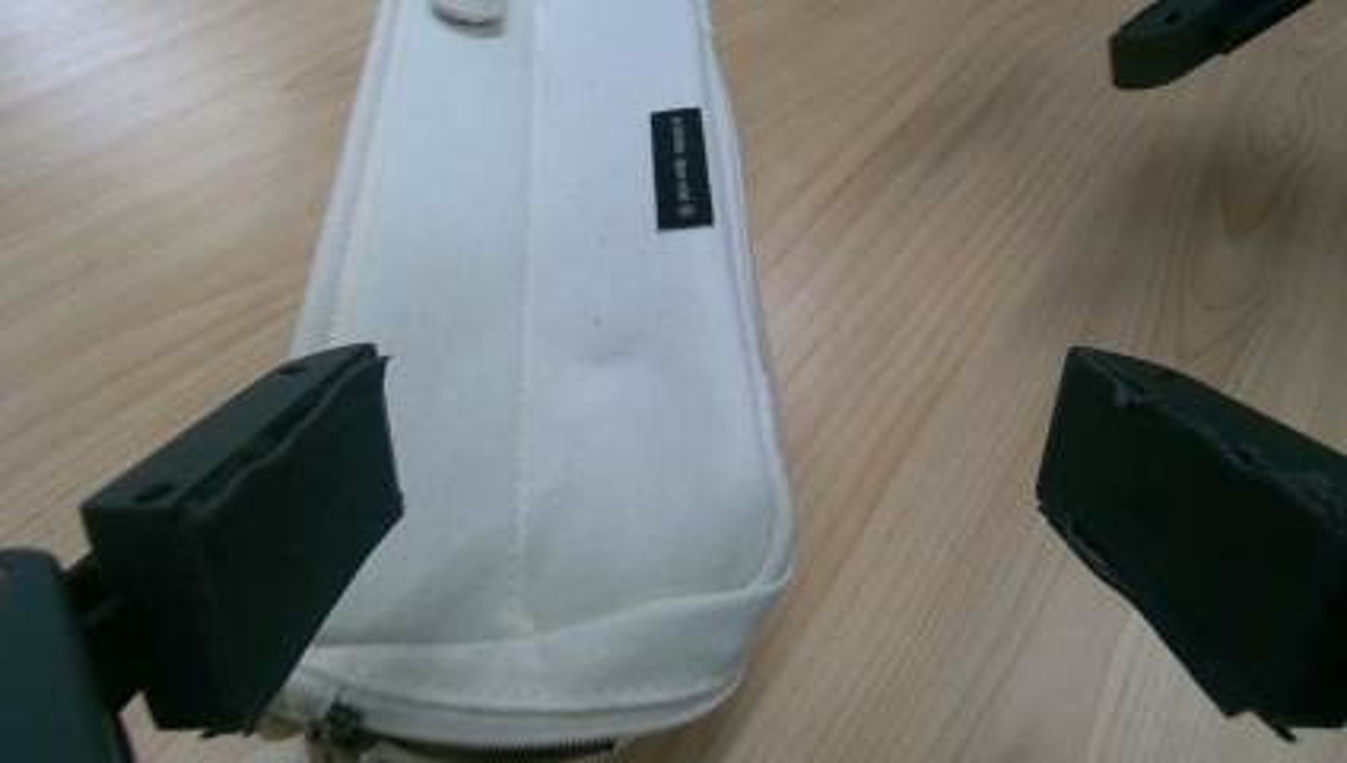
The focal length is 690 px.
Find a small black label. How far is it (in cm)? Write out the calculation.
Pixel: (684, 208)
Endpoints: (656, 171), (707, 166)
Apparent size = √((707 - 656)² + (171 - 166)²) = 51 px
Real size ≈ 1.2 cm
Depth = focal length × real size / apparent size = 690 × 1.2 / 51 = 16.2 cm
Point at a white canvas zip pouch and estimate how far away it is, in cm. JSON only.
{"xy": [544, 624], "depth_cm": 11.6}
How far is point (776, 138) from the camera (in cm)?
25.1
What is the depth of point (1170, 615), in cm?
7.1
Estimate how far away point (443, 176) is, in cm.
17.0
